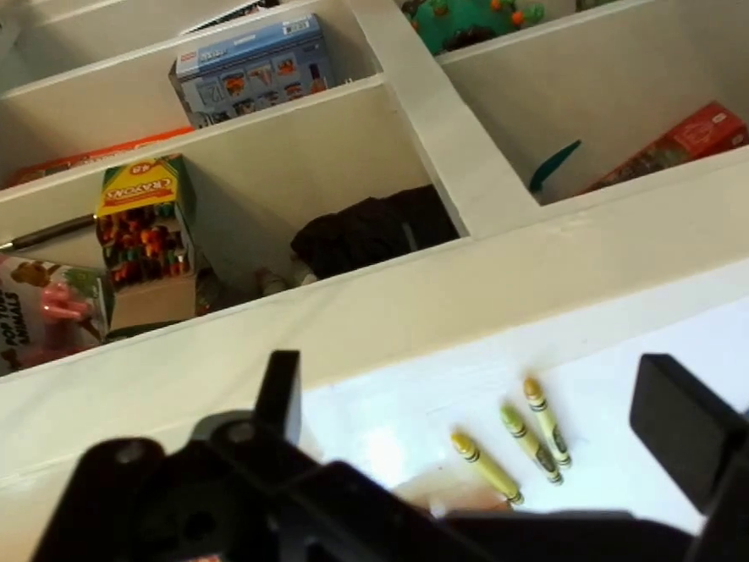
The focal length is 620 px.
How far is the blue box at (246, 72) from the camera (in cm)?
78.8
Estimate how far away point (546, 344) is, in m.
0.28
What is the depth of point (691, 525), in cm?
43.0
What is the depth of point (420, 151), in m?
0.45
